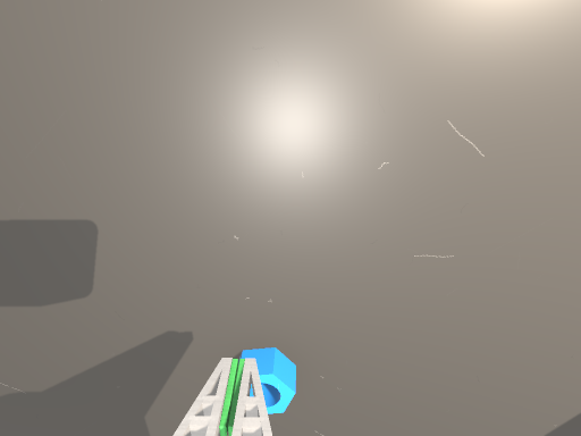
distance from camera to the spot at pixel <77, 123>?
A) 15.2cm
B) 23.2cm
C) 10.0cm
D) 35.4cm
A
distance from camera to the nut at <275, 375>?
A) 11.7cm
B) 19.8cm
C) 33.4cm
B
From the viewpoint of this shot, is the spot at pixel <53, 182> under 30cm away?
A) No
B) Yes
B
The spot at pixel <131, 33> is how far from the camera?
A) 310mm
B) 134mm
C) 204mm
B
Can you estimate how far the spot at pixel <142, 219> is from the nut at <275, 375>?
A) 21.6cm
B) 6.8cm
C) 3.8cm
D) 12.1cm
D
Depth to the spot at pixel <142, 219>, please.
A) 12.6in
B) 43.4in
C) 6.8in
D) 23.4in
C
